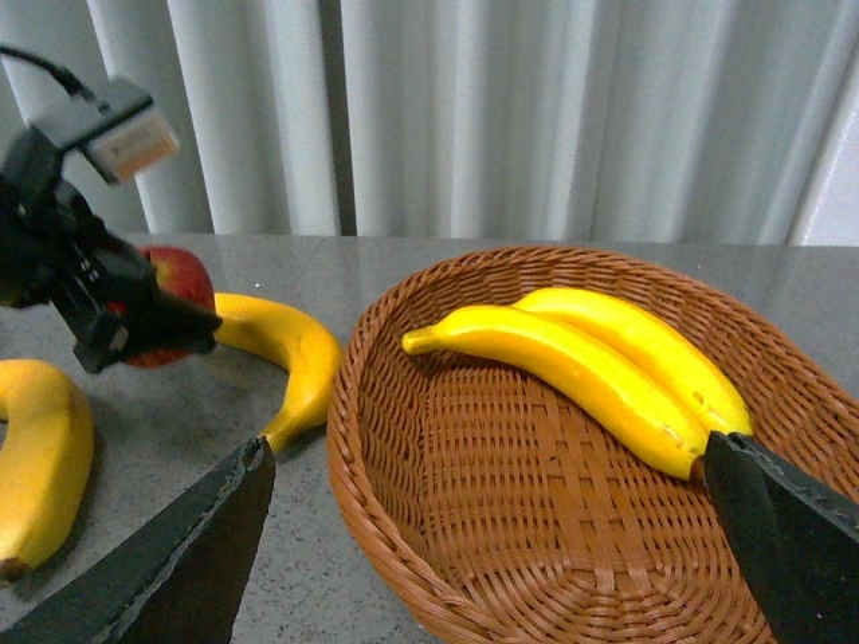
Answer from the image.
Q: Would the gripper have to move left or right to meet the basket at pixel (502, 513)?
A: right
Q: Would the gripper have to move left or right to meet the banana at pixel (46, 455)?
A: left
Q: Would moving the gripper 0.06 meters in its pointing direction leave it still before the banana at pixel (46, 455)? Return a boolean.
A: true
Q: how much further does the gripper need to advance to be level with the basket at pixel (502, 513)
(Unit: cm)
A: about 11.2 centimeters
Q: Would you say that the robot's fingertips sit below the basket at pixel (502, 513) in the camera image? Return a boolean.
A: false
